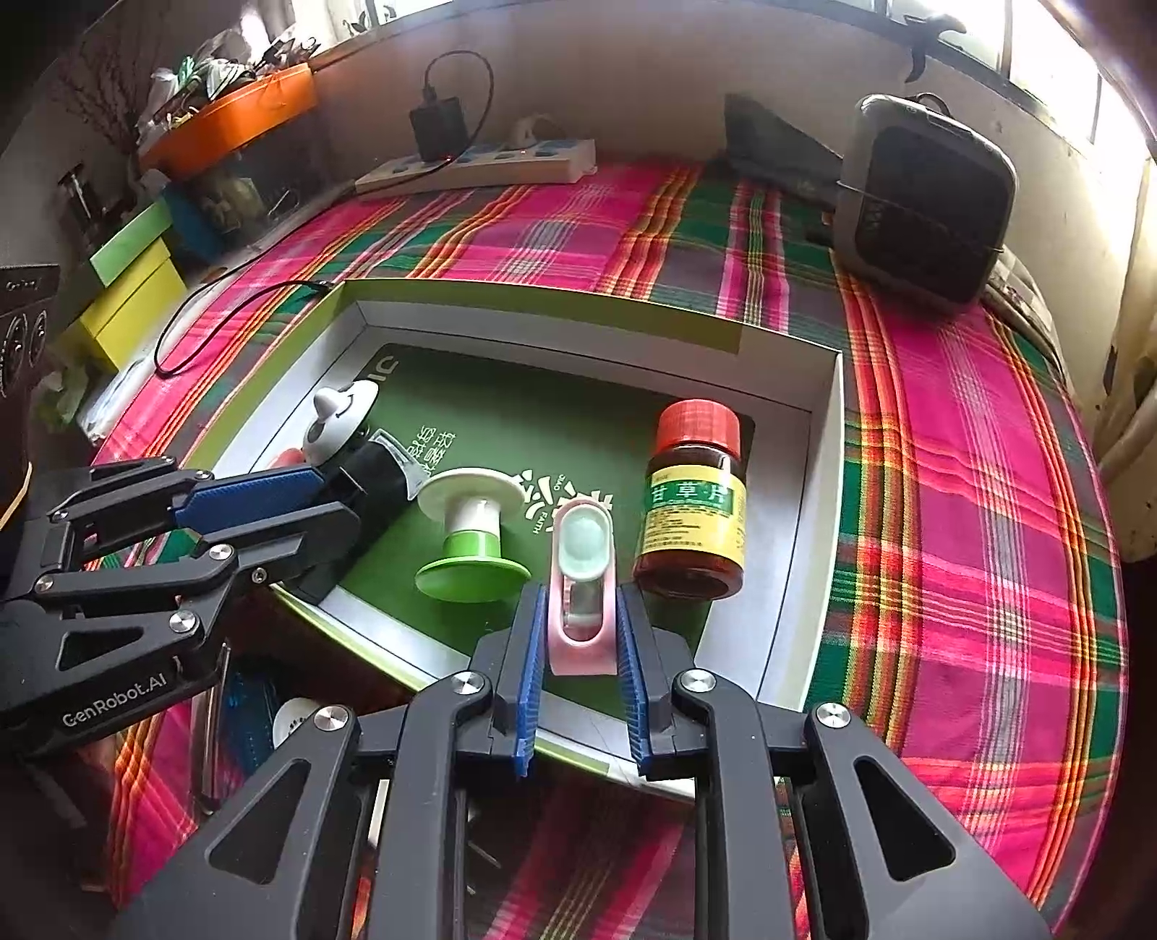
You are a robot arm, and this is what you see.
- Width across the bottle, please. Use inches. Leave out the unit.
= 1.1
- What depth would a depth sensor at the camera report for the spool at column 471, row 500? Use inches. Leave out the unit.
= 5.1
